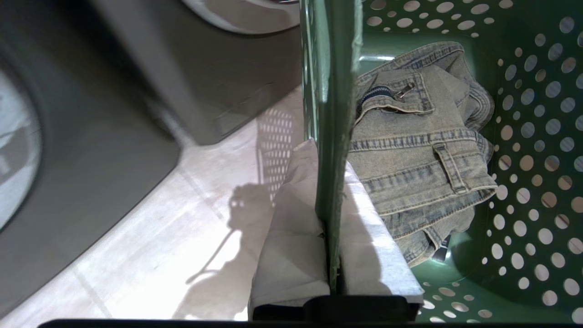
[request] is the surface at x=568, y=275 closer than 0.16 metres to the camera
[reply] no
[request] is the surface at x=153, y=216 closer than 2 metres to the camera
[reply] yes
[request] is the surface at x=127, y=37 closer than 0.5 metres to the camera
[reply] yes
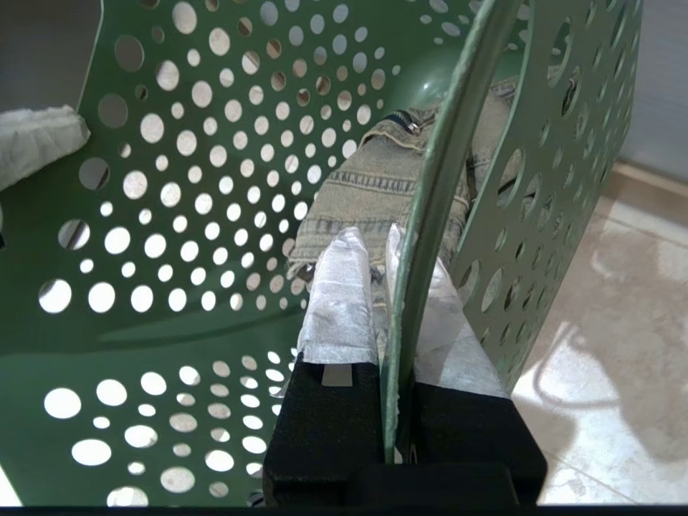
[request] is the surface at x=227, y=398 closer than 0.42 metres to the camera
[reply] yes
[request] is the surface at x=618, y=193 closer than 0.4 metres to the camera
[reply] no
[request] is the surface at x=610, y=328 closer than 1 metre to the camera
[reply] yes
